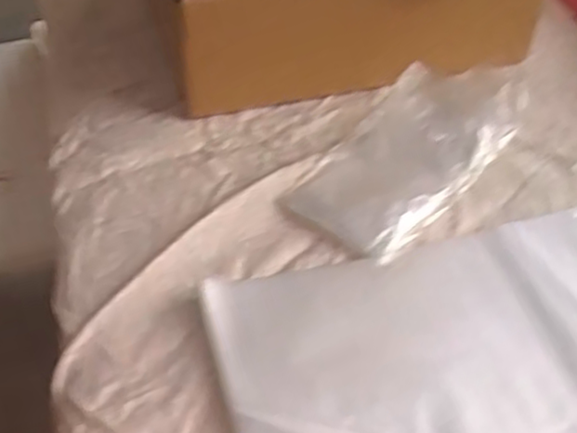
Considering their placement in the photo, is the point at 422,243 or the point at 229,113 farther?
the point at 229,113

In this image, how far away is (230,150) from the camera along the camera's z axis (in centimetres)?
47.5

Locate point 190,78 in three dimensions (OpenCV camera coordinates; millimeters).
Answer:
(-66, -92, 495)

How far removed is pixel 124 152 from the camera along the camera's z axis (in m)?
0.475

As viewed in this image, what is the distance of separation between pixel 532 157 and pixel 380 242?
0.133 meters

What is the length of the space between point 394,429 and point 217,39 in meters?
0.271

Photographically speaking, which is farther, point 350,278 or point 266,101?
point 266,101

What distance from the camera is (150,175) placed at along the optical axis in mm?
461

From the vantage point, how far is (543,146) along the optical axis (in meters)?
0.480

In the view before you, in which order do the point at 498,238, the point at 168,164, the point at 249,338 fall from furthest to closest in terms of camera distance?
the point at 168,164
the point at 498,238
the point at 249,338

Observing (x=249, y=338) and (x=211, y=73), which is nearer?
(x=249, y=338)

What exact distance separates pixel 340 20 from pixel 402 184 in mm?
119

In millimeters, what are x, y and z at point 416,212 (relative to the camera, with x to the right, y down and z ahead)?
(74, -2, 423)

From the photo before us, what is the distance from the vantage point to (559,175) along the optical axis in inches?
18.01

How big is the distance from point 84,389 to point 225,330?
0.244 ft

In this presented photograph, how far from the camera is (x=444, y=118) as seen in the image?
18.47 inches

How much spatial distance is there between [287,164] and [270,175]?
0.043 feet

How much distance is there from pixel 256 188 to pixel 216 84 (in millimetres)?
94

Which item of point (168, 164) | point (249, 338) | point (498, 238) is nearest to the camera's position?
point (249, 338)

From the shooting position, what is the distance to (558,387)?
0.347 metres

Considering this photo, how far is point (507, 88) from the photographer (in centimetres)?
48.0

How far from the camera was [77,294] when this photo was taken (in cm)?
40.1

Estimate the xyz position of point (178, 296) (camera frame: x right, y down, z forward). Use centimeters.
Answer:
(-5.8, 4.3, 39.4)
